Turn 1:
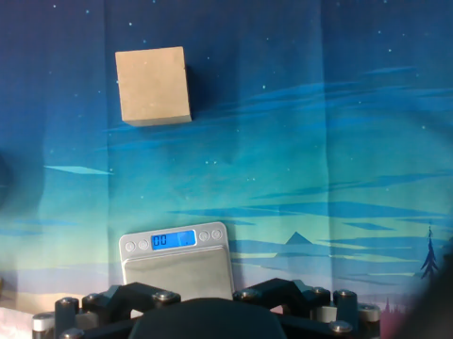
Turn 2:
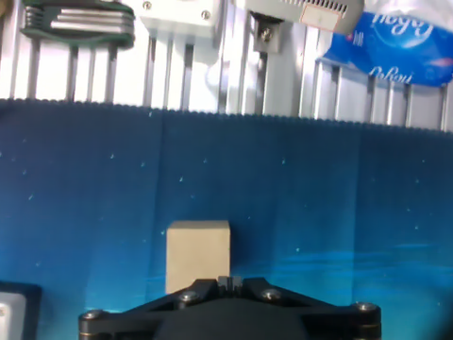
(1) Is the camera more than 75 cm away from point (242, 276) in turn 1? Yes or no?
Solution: No.
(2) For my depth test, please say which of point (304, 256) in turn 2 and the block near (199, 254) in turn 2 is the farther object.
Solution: I'd go with point (304, 256) in turn 2.
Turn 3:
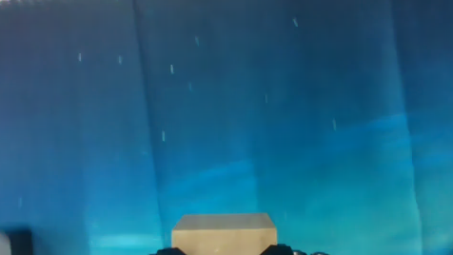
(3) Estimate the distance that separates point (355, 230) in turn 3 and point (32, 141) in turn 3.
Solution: Roughly 28 cm in a straight line.
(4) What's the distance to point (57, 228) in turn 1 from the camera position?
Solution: That's 42 cm.
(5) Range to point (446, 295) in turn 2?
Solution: Approximately 46 cm.
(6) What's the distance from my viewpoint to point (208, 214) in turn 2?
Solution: Maybe 46 cm.
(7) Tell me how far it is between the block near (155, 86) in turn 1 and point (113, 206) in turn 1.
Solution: Close to 13 cm.
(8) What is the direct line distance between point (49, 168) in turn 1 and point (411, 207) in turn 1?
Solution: That's roughly 37 cm.
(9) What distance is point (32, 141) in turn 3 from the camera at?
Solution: Depth: 36 cm.
